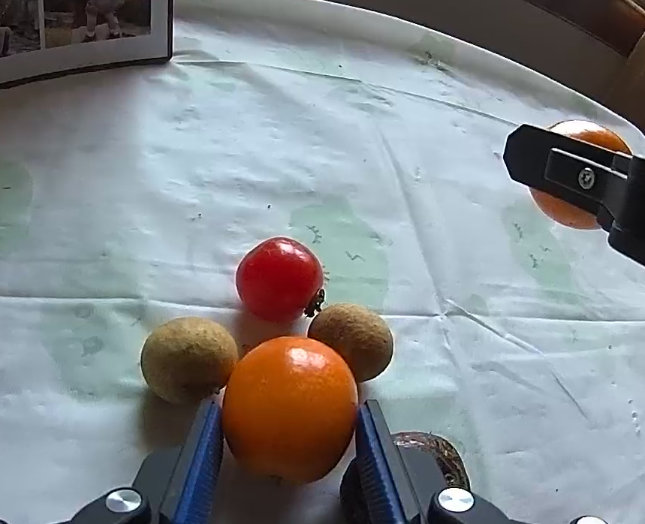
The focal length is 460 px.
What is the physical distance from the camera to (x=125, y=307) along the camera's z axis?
148 mm

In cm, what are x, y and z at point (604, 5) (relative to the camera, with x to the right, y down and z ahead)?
(52.7, -48.2, 63.9)

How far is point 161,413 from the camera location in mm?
128

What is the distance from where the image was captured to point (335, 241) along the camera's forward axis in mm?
198

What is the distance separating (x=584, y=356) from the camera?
0.646 ft

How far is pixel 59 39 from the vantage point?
8.72 inches

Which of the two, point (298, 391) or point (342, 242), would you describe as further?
point (342, 242)

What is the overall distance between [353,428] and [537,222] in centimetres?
20.0

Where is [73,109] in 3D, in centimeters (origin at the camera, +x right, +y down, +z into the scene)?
(-13.2, -8.5, 21.3)

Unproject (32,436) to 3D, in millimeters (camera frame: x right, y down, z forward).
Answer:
(-85, 50, 110)

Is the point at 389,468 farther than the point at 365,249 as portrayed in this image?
No

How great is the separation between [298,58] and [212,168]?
0.483 ft

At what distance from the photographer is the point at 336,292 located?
7.07 inches

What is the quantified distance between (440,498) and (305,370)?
5.0 cm

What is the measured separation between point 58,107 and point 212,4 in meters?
0.171

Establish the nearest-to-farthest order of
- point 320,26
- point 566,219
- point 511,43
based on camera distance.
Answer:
point 566,219 → point 320,26 → point 511,43

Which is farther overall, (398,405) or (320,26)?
(320,26)

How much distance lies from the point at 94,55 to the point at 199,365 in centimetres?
22.4

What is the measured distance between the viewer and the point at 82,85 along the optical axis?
0.755 ft

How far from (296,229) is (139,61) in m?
0.166

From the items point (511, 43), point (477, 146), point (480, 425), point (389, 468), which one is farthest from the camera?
point (511, 43)

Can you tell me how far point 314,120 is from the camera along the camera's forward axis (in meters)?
0.257

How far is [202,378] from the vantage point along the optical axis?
0.121 meters
